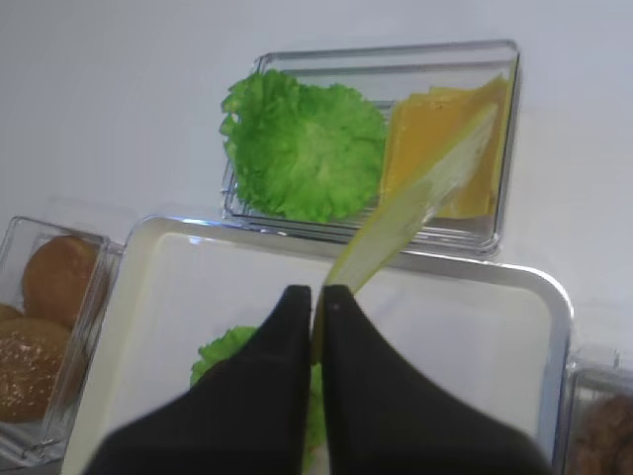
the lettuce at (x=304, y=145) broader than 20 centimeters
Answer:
No.
